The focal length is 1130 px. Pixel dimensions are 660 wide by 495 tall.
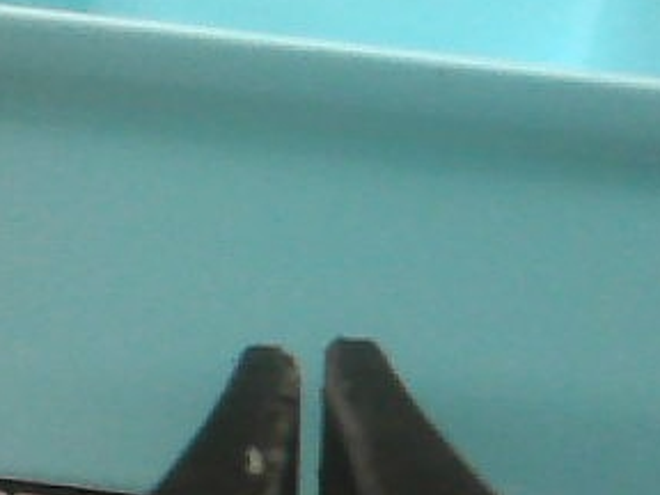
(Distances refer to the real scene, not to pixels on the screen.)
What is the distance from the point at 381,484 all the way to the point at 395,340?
115 millimetres

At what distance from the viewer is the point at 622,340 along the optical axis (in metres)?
0.195

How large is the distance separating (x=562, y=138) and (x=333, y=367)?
0.082 m

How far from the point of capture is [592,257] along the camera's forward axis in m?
0.187

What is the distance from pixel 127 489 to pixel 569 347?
9.1 centimetres

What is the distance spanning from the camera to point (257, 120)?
177mm

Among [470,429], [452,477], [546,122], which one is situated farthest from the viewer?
[470,429]

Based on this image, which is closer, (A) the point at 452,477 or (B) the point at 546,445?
(A) the point at 452,477

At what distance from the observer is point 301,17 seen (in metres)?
0.473

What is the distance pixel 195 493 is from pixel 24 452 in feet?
0.490

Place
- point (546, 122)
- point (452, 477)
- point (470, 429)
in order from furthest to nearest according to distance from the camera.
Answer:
point (470, 429)
point (546, 122)
point (452, 477)

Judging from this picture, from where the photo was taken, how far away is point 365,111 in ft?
0.574

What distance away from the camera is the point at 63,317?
7.95 inches

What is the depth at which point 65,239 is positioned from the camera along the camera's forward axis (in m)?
0.193

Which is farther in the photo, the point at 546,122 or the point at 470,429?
the point at 470,429

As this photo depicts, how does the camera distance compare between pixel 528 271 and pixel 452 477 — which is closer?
pixel 452 477

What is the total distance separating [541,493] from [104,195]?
0.322ft

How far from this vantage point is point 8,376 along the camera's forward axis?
21.1 cm

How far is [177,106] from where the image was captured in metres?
0.177

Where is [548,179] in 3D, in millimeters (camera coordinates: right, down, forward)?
(35, -11, 179)

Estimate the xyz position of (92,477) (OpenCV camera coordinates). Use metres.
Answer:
(-0.046, 0.044, 0.223)

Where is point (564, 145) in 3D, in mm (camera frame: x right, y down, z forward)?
(37, -16, 176)
